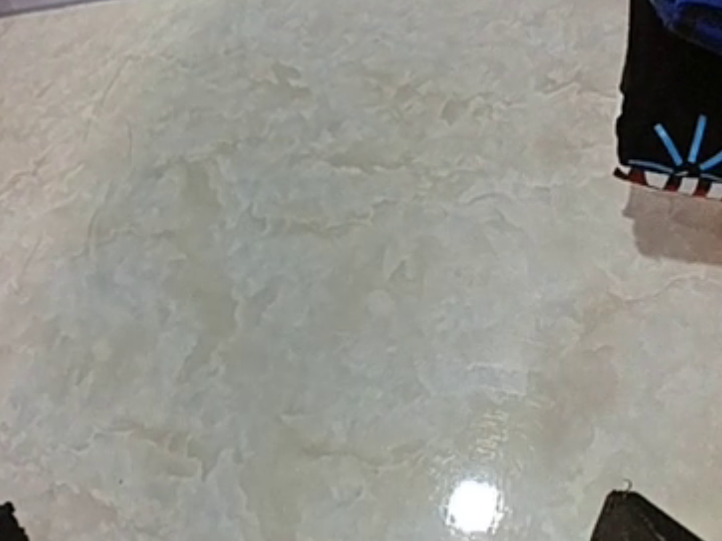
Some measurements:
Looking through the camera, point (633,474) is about 27.9 cm away.
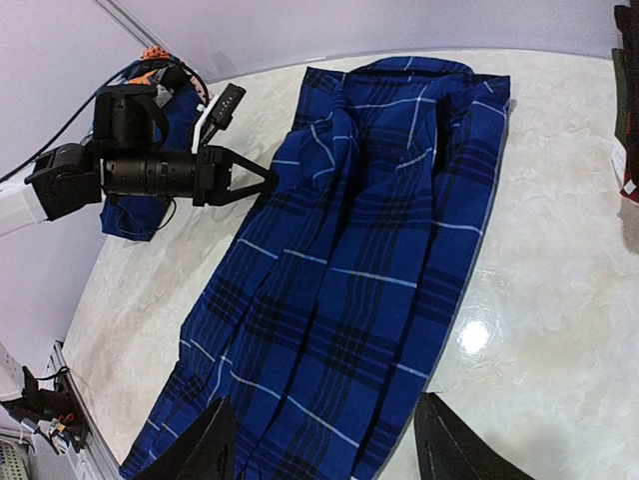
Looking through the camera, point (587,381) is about 17.8 cm away.
